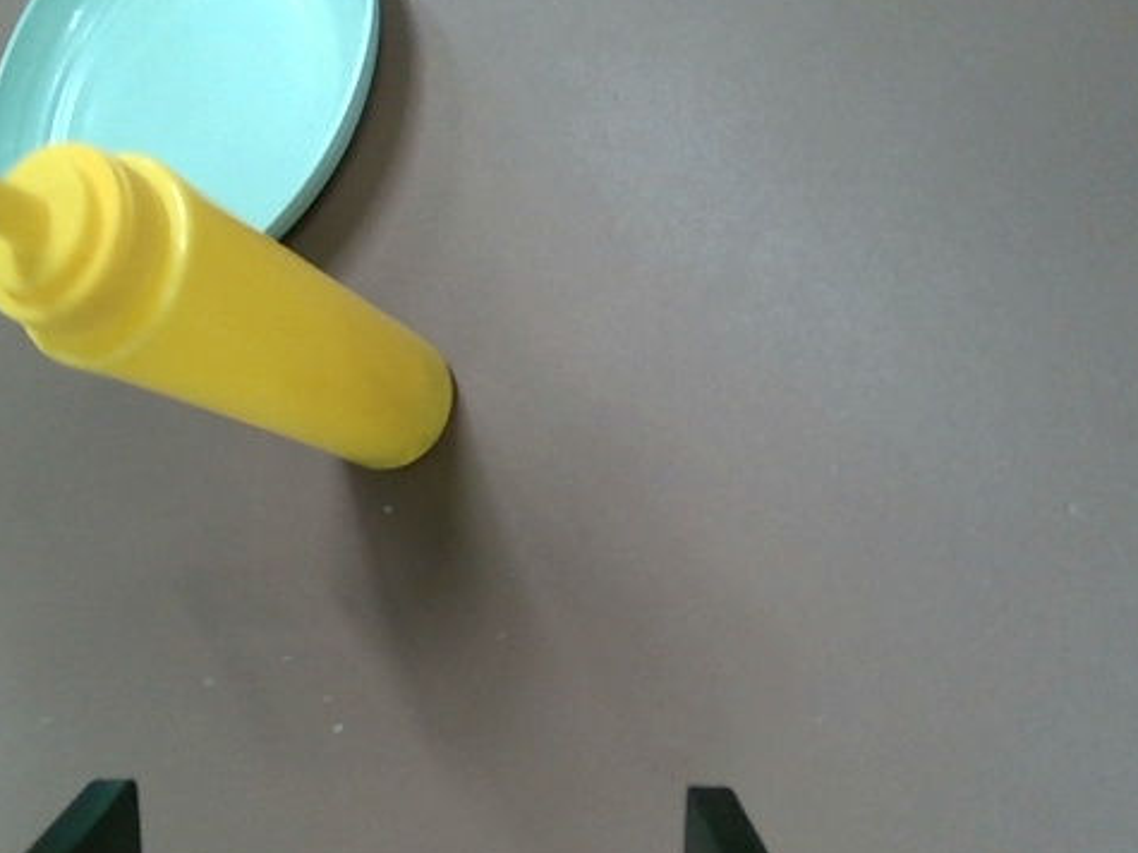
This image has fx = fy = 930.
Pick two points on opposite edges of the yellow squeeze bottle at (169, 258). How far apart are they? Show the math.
Actual size ≈ 4.5 cm
Edge pixels: (144, 387), (185, 183)
Size in the image = √((185 - 144)² + (387 - 183)²) = 208 px
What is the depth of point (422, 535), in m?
0.302
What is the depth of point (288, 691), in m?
0.312
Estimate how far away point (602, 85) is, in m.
0.306
